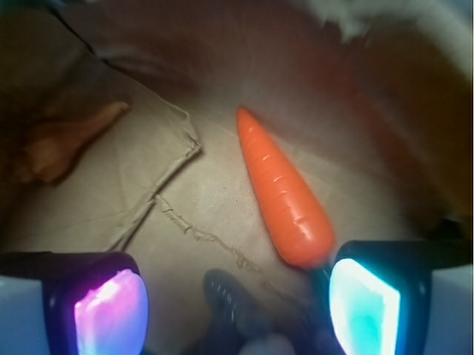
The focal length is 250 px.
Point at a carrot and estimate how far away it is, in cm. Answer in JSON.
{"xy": [281, 192], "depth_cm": 12.4}
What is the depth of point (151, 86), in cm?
15.8
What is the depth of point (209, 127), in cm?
15.2
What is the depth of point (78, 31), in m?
0.123
